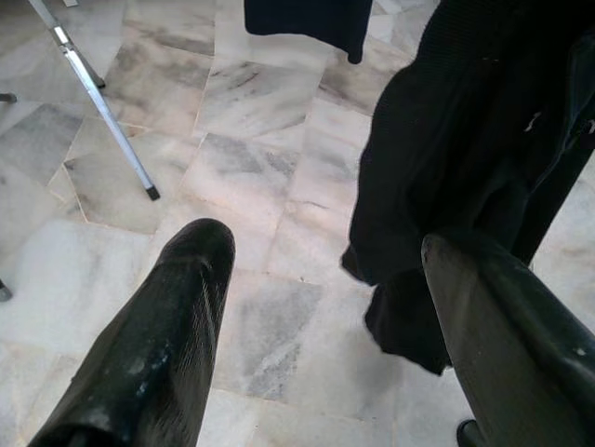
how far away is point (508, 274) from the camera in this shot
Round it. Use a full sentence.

The camera is separated from point (508, 274) by 3 in.

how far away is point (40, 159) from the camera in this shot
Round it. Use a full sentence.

The camera is separated from point (40, 159) by 38 in.

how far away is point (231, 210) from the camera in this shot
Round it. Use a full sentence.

The camera is separated from point (231, 210) by 36 in.

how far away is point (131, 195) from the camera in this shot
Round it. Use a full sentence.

The camera is separated from point (131, 195) by 36 in.

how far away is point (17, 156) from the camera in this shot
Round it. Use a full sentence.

The camera is separated from point (17, 156) by 38 in.

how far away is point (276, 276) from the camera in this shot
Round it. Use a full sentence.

The camera is separated from point (276, 276) by 33 in.

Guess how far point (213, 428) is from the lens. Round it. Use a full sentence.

Point (213, 428) has a depth from the camera of 28 in.

